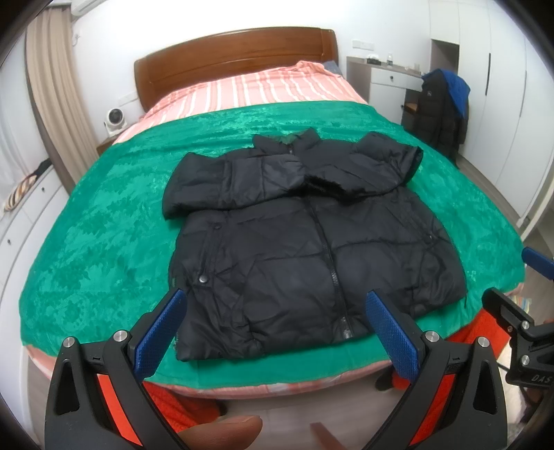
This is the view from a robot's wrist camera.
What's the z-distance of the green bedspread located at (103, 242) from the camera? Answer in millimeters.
430 millimeters
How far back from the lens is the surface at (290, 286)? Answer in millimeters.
285 millimeters
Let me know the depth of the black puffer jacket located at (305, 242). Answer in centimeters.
33.5 centimeters
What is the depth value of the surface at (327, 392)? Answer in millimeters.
623 millimeters
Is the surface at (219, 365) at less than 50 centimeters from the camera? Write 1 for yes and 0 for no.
1
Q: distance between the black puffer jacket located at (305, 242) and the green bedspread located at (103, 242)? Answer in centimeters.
50.8 centimeters
